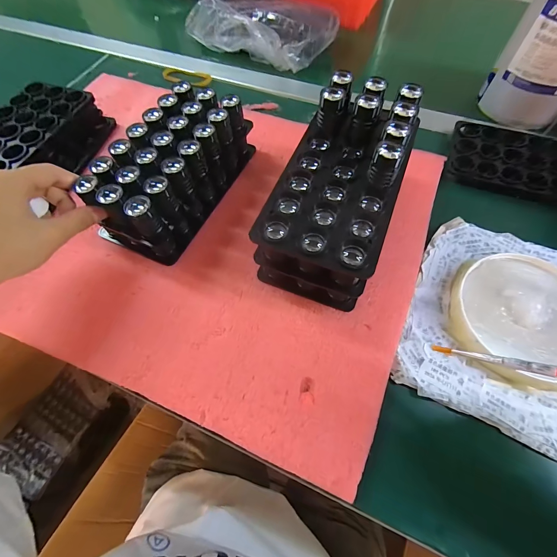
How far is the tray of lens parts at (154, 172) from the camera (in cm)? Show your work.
Endpoints: (235, 95), (125, 246)
Actual size ≈ 20.2 cm
Size in the image = √((235 - 125)² + (246 - 95)²) = 187 px
Focal length ≈ 290 px
Distance = focal length · actual size / size in the image = 290 · 20.2 / 187 = 31.3 cm
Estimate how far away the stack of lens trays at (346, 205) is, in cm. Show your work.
Endpoints: (372, 77), (299, 296)
Actual size ≈ 21.8 cm
Size in the image = √((372 - 299)² + (296 - 77)²) = 231 px
Distance = focal length · actual size / size in the image = 290 · 21.8 / 231 = 27.4 cm
